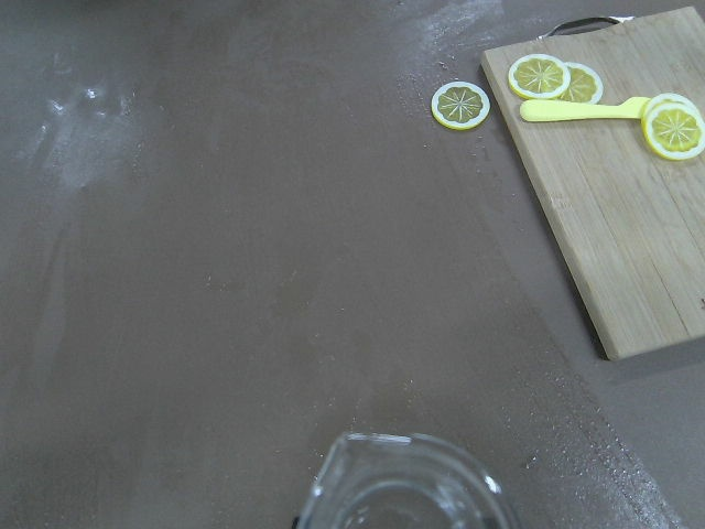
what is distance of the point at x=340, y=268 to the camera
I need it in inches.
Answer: Approx. 18.1 in.
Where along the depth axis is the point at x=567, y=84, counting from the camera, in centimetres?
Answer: Approx. 49.6 cm.
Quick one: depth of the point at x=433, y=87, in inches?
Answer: Approx. 20.9 in.
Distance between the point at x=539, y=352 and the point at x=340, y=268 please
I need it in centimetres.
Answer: Approx. 18.4 cm.
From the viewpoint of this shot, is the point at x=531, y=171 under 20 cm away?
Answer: No.
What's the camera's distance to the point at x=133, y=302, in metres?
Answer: Approx. 0.452 m.
